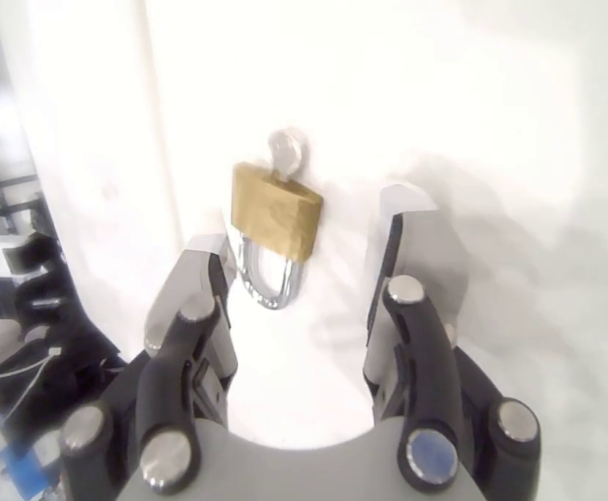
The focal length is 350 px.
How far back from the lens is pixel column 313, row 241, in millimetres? 158 mm
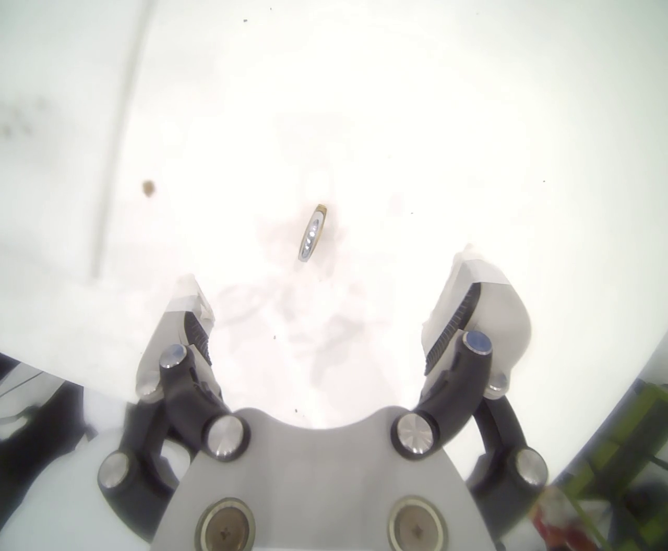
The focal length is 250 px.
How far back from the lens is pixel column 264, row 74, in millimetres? 189 mm
